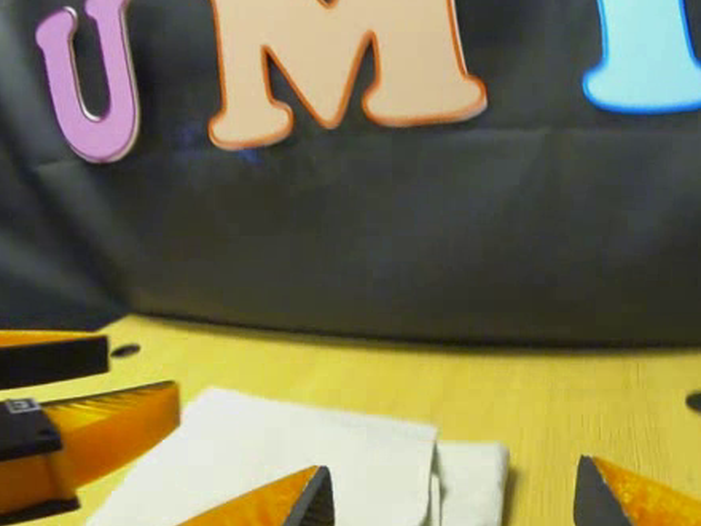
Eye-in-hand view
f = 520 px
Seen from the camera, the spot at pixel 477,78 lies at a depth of 55.4 centimetres.
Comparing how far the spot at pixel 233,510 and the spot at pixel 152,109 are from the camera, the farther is the spot at pixel 152,109.
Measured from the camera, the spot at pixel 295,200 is 71.2 centimetres away.
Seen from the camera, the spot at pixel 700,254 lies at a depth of 51.4 centimetres.
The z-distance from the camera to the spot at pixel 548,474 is 40.4 centimetres.
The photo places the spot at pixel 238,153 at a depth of 70.9 centimetres.
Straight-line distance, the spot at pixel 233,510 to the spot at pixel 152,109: 74.0 centimetres.
